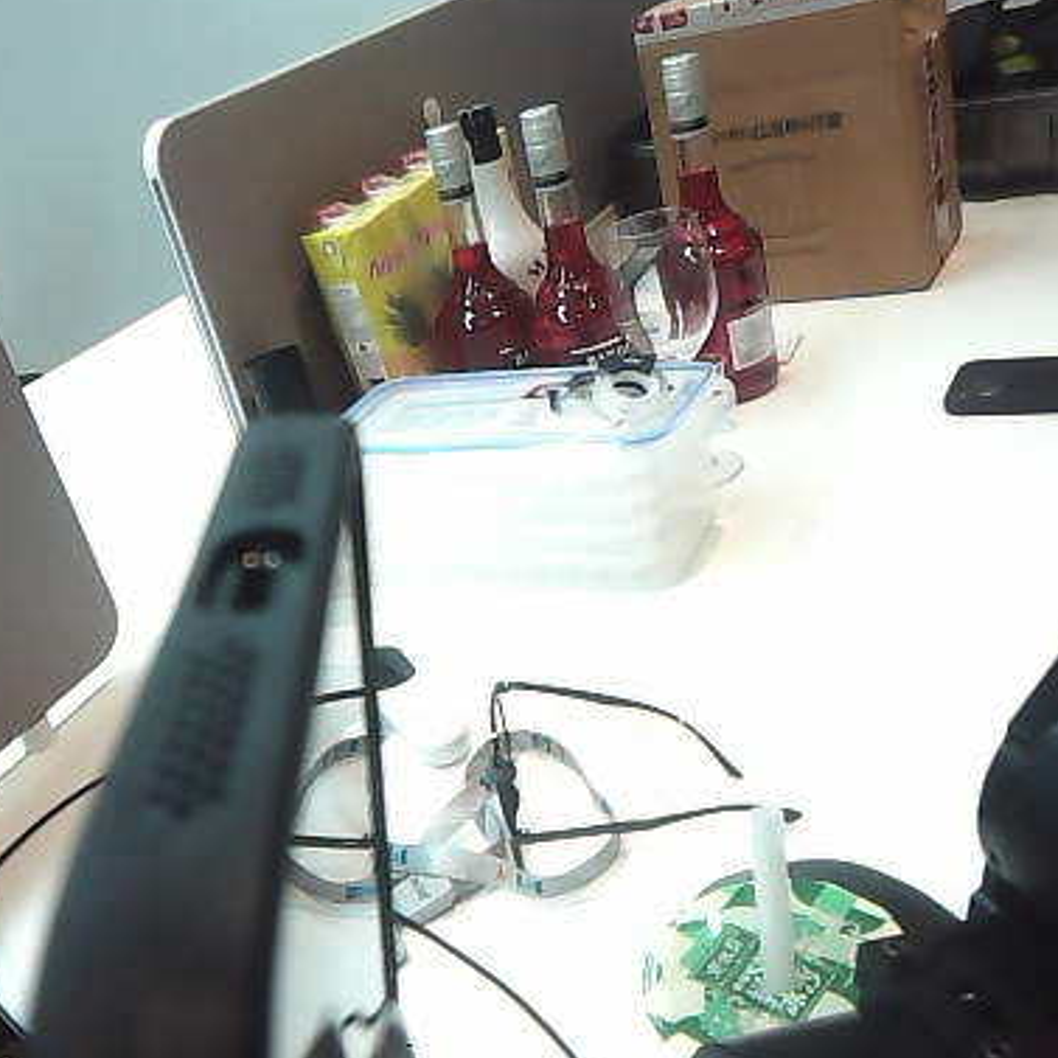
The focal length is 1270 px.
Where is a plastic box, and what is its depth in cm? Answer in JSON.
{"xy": [559, 478], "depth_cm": 83.7}
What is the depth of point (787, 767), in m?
0.668
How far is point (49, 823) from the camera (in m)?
0.799
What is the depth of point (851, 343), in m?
1.152
